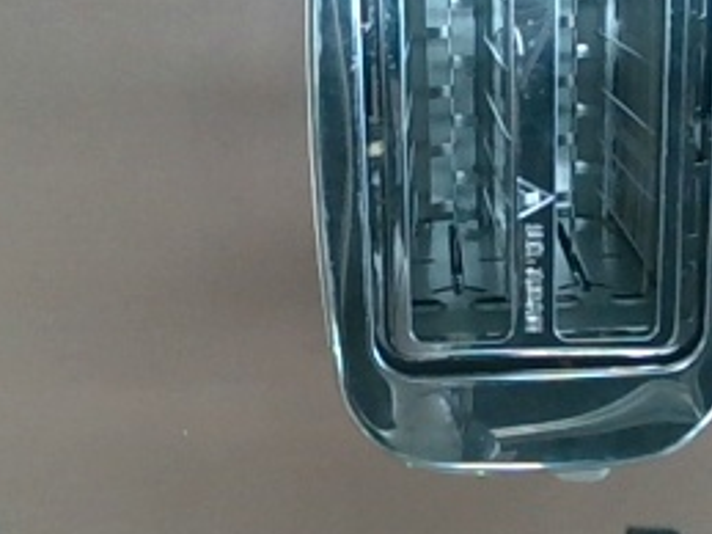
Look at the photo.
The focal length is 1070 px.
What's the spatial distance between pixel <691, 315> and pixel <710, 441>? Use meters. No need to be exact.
Around 0.23 m, point to point.
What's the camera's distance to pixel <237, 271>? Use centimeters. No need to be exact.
Approximately 57 cm.
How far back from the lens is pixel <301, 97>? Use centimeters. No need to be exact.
That's 54 cm.
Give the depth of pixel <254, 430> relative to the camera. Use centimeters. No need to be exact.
It's about 60 cm away.
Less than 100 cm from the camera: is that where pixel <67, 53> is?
Yes
